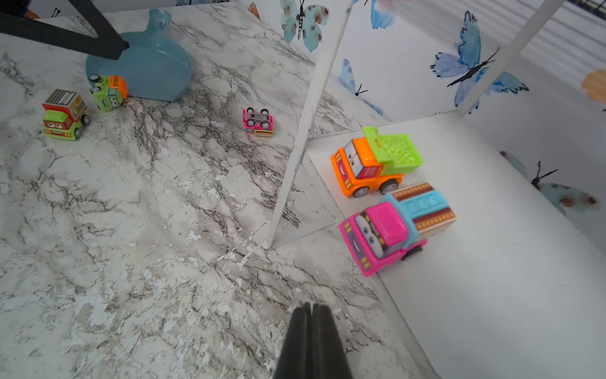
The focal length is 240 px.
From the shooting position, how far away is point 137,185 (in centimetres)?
29.5

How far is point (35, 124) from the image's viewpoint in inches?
11.96

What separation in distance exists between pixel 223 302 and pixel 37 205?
217 mm

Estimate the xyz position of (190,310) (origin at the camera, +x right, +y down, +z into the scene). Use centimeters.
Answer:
(-11.0, 11.0, 24.1)

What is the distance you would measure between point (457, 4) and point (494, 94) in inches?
5.44

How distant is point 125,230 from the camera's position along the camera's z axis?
26.4 cm

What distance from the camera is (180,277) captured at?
0.254m

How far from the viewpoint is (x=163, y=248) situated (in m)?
0.264

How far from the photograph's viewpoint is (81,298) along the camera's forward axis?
22.4cm

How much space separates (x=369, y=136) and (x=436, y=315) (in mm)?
96

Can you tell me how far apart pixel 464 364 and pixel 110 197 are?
0.346 m

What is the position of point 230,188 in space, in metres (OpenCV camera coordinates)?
(-0.097, -0.002, 0.326)

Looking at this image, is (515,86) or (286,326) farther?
(515,86)

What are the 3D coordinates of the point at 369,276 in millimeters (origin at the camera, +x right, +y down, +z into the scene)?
(37, 45, 136)

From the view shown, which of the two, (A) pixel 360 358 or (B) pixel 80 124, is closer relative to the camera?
(A) pixel 360 358

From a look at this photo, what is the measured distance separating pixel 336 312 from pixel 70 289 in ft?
0.854

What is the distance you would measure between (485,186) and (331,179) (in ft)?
0.451

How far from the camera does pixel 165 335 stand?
225 mm

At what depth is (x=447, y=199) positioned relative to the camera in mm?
179

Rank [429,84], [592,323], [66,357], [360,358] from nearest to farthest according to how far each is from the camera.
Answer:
[592,323], [66,357], [360,358], [429,84]

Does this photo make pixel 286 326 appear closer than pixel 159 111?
Yes

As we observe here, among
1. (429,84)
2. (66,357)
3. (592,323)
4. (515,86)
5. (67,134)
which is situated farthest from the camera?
(429,84)

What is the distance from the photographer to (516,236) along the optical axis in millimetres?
176
